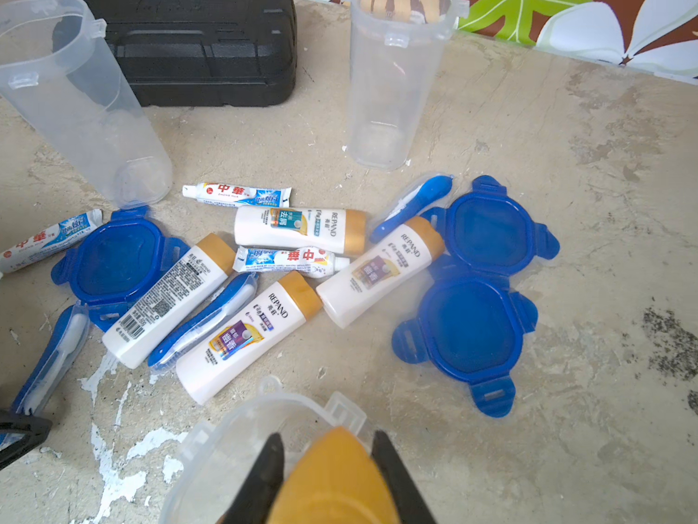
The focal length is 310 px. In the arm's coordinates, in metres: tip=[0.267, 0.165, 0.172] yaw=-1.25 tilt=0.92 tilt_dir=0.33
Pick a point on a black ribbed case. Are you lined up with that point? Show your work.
Black ribbed case: pixel (199, 43)
Going straight down, the gripper lands at: (328, 441)
Error right in the picture ≈ -0.132 m
Error up in the picture ≈ 0.333 m
Picture right, in the arm's axes = (cos(yaw), sin(yaw)) = (cos(-1.25), sin(-1.25)) = (0.315, -0.949)
Picture up, in the arm's axes = (-sin(yaw), cos(yaw)) = (0.949, 0.315)
Move = error right · picture right + error up · picture up = -0.132 · (0.315, -0.949) + 0.333 · (0.949, 0.315) = (0.274, 0.230) m
Target = tip + move = (0.267, 0.165) + (0.274, 0.230) = (0.541, 0.395) m
Length of the move = √(0.274² + 0.230²) = 0.358 m
Lined up (within 0.02 m)? 0.358 ≥ 0.02, so no
